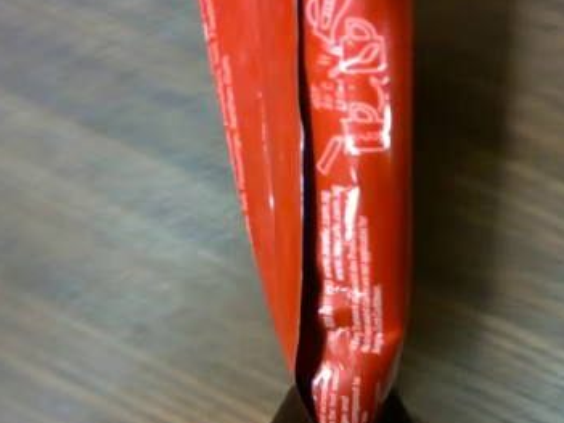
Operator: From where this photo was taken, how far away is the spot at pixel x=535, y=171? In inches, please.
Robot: 2.7 in
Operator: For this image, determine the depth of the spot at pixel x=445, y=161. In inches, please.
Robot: 2.9 in
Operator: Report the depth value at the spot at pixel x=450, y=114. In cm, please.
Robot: 7.1 cm
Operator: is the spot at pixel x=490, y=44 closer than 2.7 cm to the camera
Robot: No
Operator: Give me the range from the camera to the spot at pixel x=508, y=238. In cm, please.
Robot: 7.4 cm
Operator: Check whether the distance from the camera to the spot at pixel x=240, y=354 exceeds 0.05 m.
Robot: Yes
